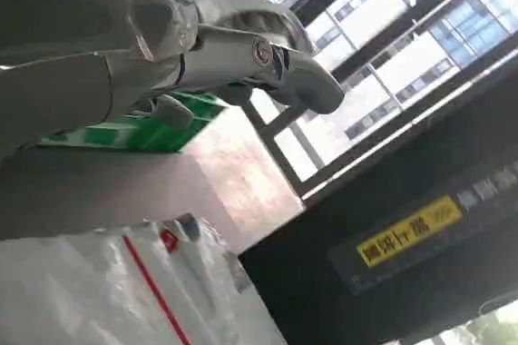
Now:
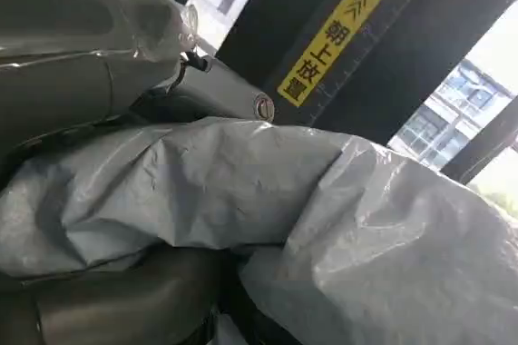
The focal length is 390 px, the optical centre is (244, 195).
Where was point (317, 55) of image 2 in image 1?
[398, 236]
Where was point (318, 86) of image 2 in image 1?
[390, 259]
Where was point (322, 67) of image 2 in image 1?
[398, 246]
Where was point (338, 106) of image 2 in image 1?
[402, 279]
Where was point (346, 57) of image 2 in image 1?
[420, 247]
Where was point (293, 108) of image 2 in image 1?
[365, 266]
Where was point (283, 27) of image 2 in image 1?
[378, 204]
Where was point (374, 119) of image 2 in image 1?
[427, 301]
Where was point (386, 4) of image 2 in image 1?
[466, 224]
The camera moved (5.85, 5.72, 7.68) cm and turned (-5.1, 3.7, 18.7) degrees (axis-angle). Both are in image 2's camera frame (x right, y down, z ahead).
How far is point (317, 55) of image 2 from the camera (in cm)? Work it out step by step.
Same point in image 1: (398, 236)
Lens distortion: small
Without the rotation = (398, 236) rotated by (5.1, -3.7, -18.7) degrees = (369, 155)
Disparity in y = 155 - 55 = 100 px
Pixels from centre = 155 - 195 = -40 px
Depth = (focal length · move down - pixels from centre · move ahead) / disparity = (390 · 5.72 - (-40) · 7.68) / 100 = (2230.8 - (-307.2)) / 100 = 2538 / 100 = 25.4 cm
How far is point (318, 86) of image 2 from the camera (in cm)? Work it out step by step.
Same point in image 1: (390, 259)
Lens distortion: small
Without the rotation = (390, 259) rotated by (5.1, -3.7, -18.7) degrees = (368, 179)
Disparity in y = 179 - 86 = 93 px
Pixels from centre = 179 - 195 = -16 px
Depth = (focal length · move down - pixels from centre · move ahead) / disparity = (390 · 5.72 - (-16) · 7.68) / 93 = (2230.8 - (-122.88)) / 93 = 2353.68 / 93 = 25.3 cm
